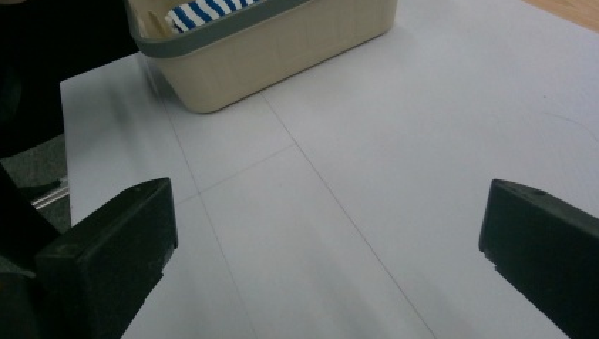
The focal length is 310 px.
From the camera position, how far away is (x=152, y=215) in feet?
0.255

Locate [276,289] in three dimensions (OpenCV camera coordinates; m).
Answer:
(-0.015, 0.079, 0.204)

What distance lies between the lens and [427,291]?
189 mm

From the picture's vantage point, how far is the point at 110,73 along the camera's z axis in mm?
372

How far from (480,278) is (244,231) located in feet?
0.522

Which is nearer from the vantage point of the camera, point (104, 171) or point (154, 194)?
point (154, 194)

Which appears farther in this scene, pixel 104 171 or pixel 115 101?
pixel 115 101

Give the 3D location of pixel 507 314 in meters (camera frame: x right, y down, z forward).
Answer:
(0.119, 0.083, 0.176)

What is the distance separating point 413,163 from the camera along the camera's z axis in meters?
0.242

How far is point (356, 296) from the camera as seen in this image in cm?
19.4

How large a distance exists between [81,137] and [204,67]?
0.165 m

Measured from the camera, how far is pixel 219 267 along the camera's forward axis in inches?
8.58

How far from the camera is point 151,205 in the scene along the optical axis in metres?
0.077

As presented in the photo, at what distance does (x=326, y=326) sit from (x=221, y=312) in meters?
0.069

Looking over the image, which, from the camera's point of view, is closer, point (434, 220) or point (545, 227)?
point (545, 227)

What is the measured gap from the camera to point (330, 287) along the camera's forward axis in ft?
0.654

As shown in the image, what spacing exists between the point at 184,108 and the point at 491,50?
0.310 metres

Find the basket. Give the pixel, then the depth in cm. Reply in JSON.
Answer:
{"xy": [282, 47], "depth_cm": 28.0}
